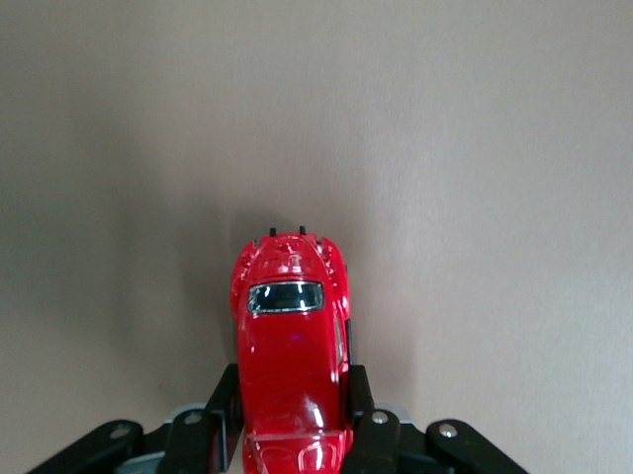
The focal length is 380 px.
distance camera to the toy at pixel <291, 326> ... 5 in
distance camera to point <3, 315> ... 6 in
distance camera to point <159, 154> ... 6 in
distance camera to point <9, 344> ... 6 in
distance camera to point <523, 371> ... 6 in
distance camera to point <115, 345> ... 6 in
